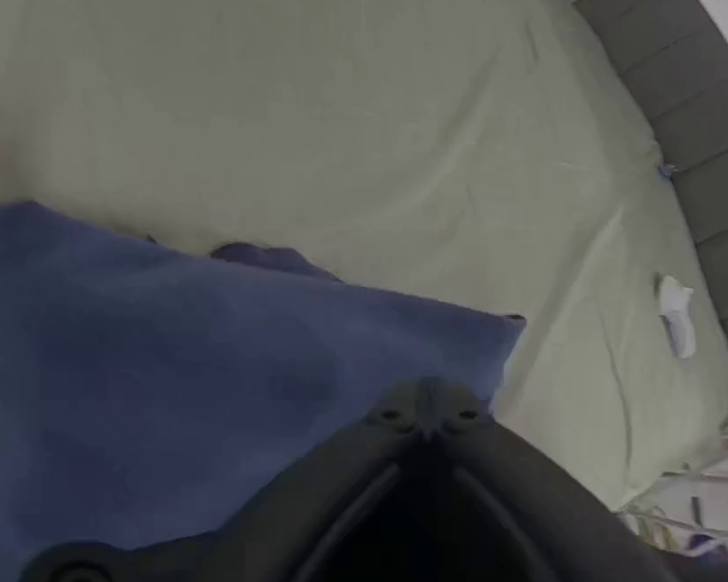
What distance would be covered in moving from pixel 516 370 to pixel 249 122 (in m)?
0.258

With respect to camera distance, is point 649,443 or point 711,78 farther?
point 711,78

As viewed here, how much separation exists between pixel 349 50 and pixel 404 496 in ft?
1.117

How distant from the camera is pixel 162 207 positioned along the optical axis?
8.60 inches

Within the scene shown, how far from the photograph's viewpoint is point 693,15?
869mm

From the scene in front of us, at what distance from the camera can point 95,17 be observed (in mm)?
212

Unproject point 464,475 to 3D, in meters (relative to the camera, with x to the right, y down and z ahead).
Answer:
(0.016, 0.032, 0.083)

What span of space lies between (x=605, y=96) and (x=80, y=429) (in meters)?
0.992

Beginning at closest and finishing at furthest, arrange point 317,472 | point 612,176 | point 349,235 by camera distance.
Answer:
point 317,472 < point 349,235 < point 612,176

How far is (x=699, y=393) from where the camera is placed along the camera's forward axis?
0.657 metres

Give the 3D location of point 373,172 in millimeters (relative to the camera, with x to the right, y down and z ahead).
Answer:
(6, -79, 329)

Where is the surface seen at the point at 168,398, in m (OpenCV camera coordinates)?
(-0.072, 0.042, 0.179)

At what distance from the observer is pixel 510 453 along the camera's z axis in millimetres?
83

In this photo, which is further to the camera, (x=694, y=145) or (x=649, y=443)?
(x=694, y=145)

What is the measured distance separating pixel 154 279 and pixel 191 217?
5.2 centimetres

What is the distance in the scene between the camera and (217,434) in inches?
7.42

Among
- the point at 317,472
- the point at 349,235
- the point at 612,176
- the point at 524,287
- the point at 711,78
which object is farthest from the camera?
the point at 711,78

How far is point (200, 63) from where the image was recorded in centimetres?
25.3

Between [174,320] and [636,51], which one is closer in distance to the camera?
[174,320]

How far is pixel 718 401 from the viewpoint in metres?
0.703

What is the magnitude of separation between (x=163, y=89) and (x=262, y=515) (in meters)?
0.226

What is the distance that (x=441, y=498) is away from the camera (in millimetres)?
92

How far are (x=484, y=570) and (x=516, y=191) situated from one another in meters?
0.430
